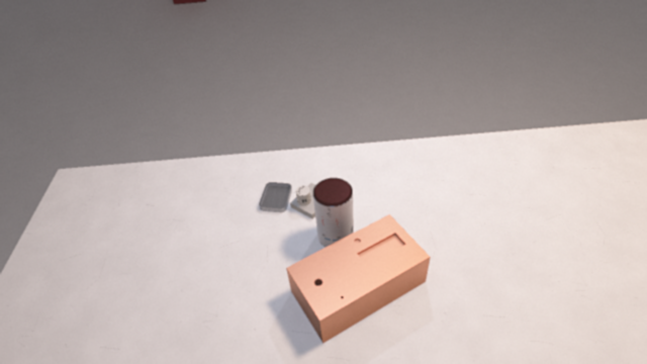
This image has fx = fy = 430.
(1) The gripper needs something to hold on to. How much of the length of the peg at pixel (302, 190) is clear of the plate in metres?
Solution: 0.03
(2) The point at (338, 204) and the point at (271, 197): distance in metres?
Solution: 0.22
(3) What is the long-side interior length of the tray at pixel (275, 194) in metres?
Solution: 0.06
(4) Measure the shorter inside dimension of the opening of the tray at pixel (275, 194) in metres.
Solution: 0.05
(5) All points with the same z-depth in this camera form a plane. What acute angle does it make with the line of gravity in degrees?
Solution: 45
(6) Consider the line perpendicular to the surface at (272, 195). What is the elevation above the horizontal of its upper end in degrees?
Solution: 90
